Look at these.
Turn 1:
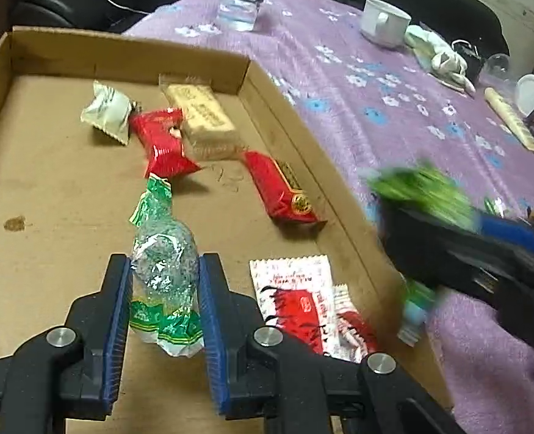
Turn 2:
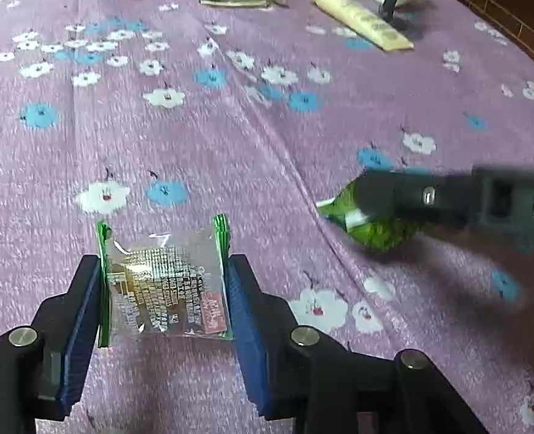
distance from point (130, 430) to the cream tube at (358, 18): 41.0 cm
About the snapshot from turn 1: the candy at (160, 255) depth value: 11.8 cm
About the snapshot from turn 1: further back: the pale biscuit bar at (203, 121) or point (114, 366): the pale biscuit bar at (203, 121)
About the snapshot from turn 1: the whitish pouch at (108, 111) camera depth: 19.2 cm
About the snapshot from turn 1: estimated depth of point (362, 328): 17.3 cm
